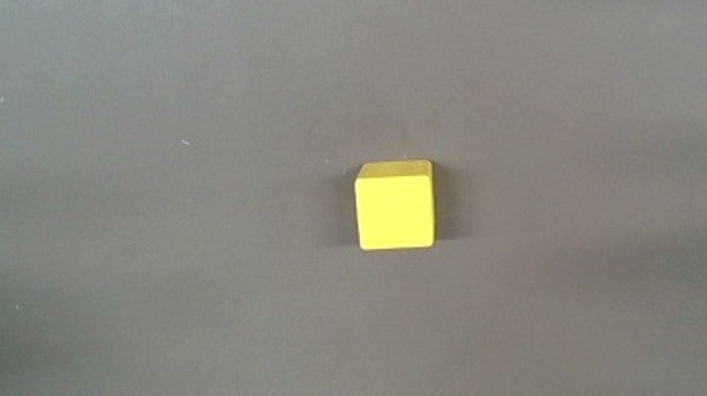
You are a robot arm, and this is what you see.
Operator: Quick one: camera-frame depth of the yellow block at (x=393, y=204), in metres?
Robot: 0.463 m
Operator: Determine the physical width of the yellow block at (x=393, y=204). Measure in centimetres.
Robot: 5.3 cm
